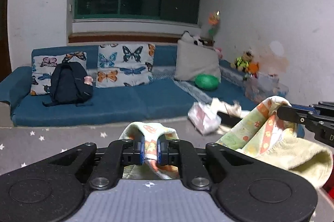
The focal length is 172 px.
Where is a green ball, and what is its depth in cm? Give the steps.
Position in the image: (206, 82)
Edge pixels: (194, 78), (218, 85)
Size in the image = sqrt((218 - 194)^2 + (85 - 78)^2) = 25 px
Physical size: about 24.4 cm
Depth = focal length * physical size / size in the image = 172 * 24.4 / 25 = 167.9 cm
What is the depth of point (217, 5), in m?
2.133
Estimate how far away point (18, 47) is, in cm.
152.8
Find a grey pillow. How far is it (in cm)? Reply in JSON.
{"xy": [197, 63], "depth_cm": 167.4}
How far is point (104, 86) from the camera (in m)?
1.484
